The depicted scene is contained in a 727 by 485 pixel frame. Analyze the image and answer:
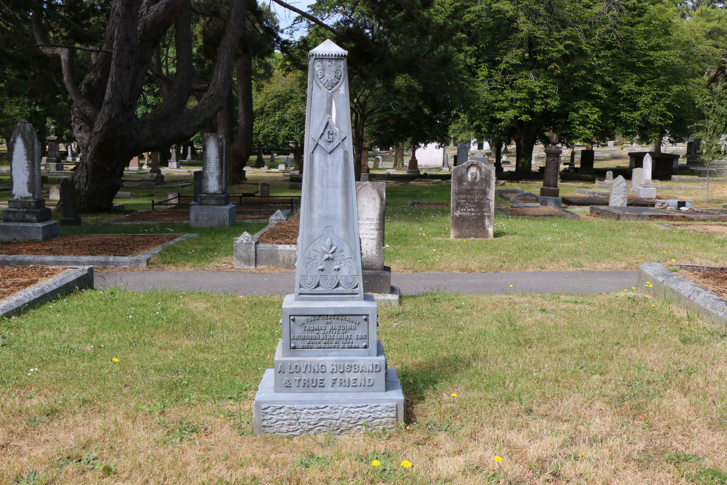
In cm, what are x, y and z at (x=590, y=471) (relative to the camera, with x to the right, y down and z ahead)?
(139, 140, 388)

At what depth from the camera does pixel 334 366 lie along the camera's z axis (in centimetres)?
452

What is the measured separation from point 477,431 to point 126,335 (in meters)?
3.94

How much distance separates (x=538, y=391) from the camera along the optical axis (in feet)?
16.4

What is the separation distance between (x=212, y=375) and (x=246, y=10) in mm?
16609

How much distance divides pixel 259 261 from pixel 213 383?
19.2 feet

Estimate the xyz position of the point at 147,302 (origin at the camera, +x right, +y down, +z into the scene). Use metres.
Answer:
(-2.77, 0.77, 8.07)

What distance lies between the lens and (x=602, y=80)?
3509 cm

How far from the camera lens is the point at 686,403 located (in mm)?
4730

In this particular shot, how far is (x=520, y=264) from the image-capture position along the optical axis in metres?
11.3

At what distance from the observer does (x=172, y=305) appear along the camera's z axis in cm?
793

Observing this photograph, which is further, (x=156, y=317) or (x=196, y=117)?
(x=196, y=117)

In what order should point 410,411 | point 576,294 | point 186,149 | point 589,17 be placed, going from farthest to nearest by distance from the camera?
point 186,149
point 589,17
point 576,294
point 410,411

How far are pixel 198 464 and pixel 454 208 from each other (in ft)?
35.6

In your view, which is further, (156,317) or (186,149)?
(186,149)

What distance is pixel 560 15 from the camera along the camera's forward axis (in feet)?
110

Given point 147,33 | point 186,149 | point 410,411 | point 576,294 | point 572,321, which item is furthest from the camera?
point 186,149

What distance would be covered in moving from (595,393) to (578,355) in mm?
956

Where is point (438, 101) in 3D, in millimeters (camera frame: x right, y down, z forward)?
(3442, -6511, 29109)

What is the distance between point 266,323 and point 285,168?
4334 cm

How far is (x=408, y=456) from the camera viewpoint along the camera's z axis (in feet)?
13.3

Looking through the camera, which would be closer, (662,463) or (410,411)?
(662,463)

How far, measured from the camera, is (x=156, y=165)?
3762 centimetres
